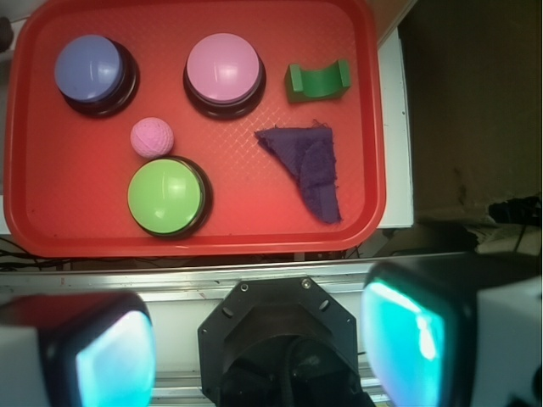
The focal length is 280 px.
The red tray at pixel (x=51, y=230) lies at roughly 289 millimetres from the camera.
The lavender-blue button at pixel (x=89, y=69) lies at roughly 256 millimetres from the camera.
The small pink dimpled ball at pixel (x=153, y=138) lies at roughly 256 millimetres from the camera.
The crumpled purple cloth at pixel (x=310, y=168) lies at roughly 275 millimetres from the camera.
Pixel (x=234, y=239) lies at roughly 286 millimetres from the camera.
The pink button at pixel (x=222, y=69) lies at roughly 260 millimetres from the camera.
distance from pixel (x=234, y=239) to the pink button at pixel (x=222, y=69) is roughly 165 millimetres
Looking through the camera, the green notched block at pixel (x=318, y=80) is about 281 millimetres away.
